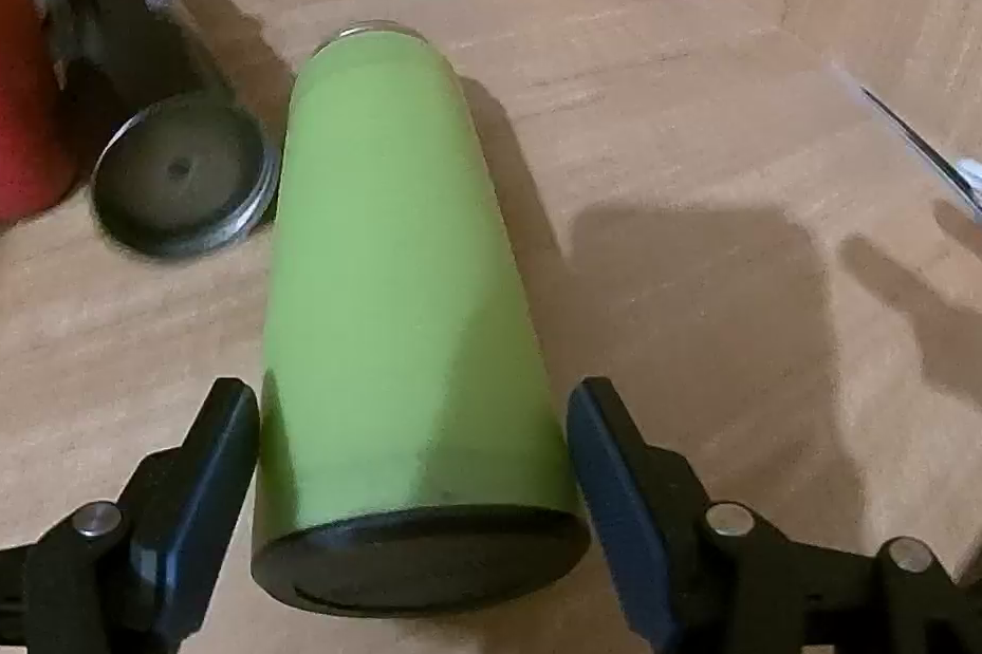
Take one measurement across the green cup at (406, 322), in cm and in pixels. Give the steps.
Actual size ≈ 5.7 cm
Opposite edges: (265, 316), (534, 328)
Size in pixels = sqrt((534 - 265)^2 + (328 - 316)^2) = 269 px
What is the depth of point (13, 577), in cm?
6.5
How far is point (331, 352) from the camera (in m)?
0.119
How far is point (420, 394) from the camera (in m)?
0.108
